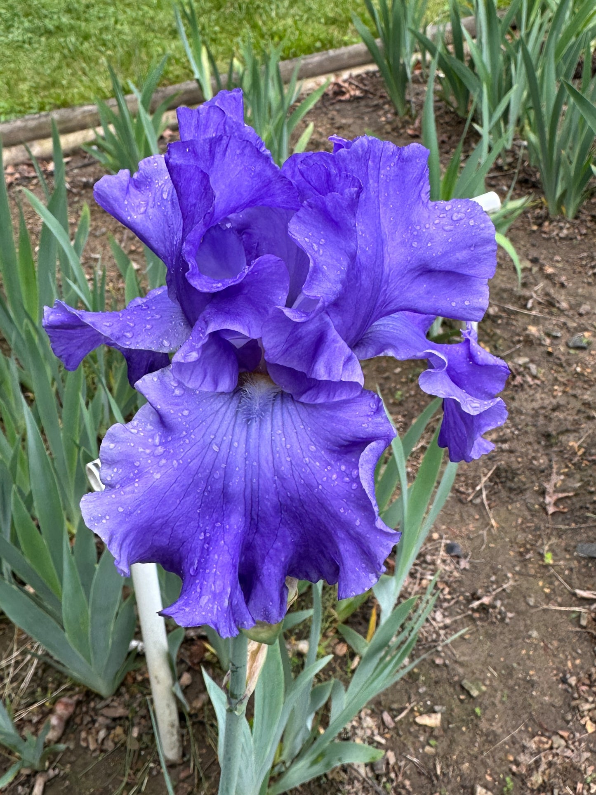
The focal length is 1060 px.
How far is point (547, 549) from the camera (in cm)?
78.1
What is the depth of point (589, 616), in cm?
73.3
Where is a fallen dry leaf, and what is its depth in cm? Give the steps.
Pixel: (554, 494)
Edges: (553, 463), (554, 512)
Size in pixels = √((554 - 553)² + (512 - 463)²) = 49 px
Real size ≈ 3.8 cm
Depth = focal length · real size / size in pixels = 1060 · 3.8 / 49 = 82.2 cm
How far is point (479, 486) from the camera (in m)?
0.83
